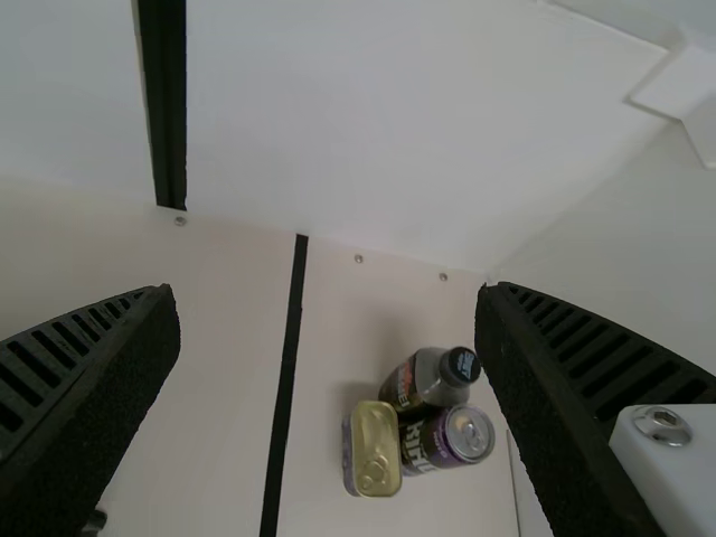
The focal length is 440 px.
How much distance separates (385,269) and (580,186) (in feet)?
0.94

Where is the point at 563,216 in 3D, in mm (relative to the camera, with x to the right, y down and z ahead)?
(272, -68, 582)

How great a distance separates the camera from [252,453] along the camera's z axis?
487 mm

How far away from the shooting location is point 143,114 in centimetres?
46.4

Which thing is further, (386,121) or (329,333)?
(329,333)

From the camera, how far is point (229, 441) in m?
0.49

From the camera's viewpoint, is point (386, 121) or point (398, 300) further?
point (398, 300)

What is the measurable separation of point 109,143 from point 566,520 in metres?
0.57

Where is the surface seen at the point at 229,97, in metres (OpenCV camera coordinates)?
(-0.131, -0.172, 0.444)

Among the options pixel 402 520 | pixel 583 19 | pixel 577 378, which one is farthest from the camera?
pixel 402 520

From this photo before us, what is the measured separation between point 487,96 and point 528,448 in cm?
41.8

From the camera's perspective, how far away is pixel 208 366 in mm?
518

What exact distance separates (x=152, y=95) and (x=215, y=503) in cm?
42.4

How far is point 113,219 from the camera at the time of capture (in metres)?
0.57

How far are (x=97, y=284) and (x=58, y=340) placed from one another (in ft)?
1.66

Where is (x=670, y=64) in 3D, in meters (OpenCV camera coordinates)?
(0.282, -0.184, 0.393)

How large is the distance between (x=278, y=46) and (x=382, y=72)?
0.10 m

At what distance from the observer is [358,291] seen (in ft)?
2.08

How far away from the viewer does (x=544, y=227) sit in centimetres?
61.0

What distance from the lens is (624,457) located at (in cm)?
6.1

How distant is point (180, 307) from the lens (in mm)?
541

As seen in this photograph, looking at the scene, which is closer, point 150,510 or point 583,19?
point 583,19

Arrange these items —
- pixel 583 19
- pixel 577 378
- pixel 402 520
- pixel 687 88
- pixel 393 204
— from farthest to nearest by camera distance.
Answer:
pixel 393 204 → pixel 402 520 → pixel 687 88 → pixel 583 19 → pixel 577 378
